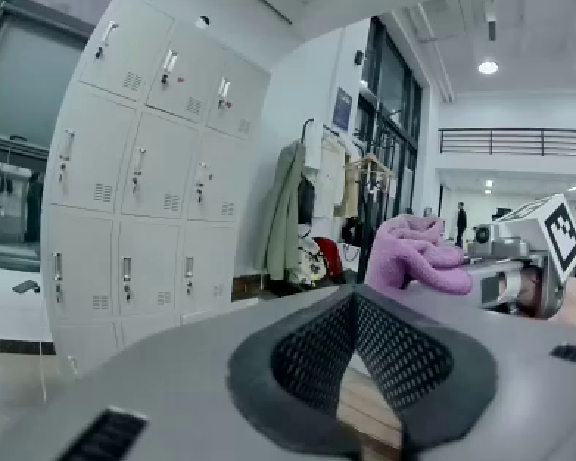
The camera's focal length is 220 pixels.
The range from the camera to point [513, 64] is 263.7 centimetres.
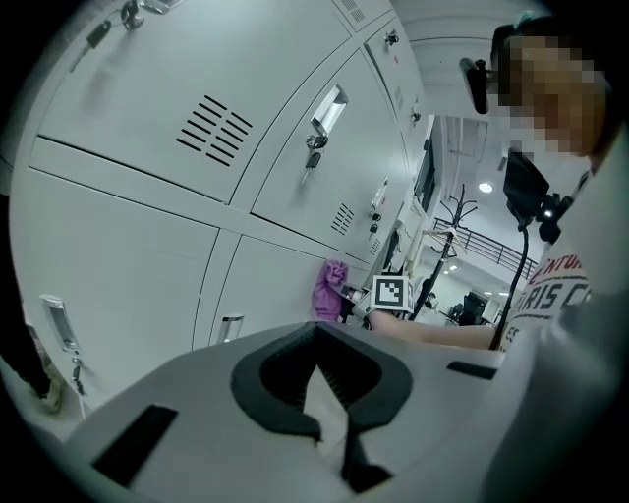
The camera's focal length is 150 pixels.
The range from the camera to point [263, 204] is 19.9 centimetres.
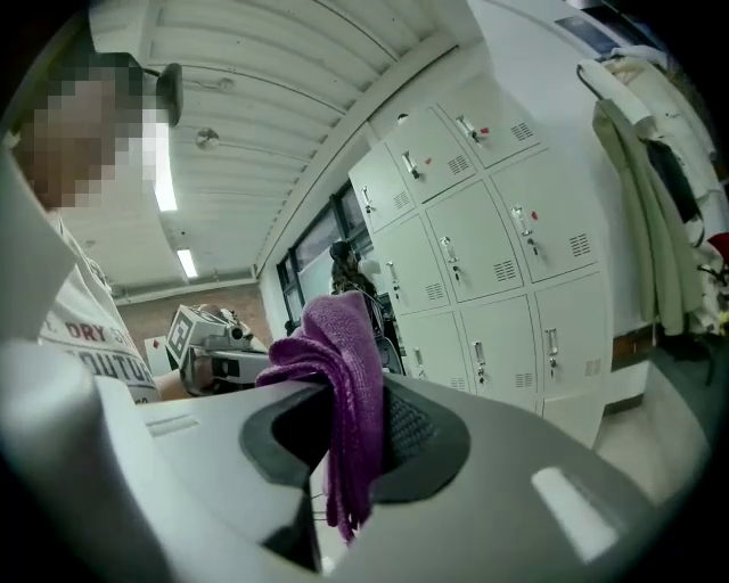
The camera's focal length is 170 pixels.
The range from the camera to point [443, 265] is 69.3 centimetres.
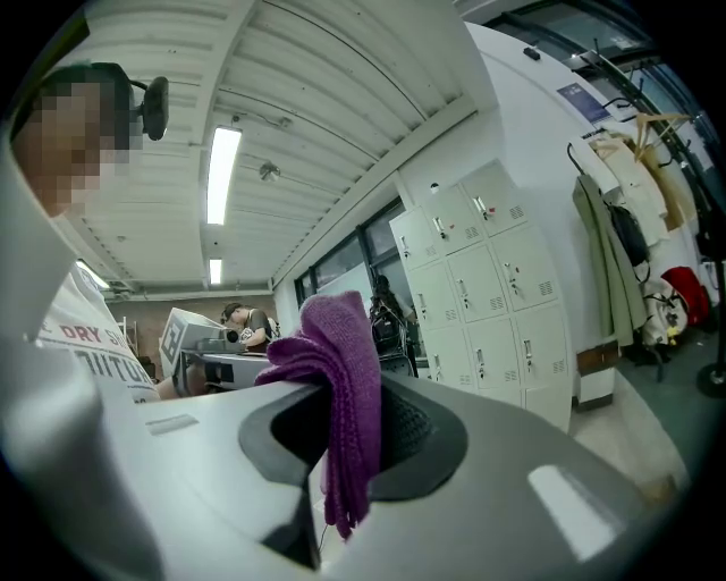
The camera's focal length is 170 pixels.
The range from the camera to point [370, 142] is 162.9 centimetres.
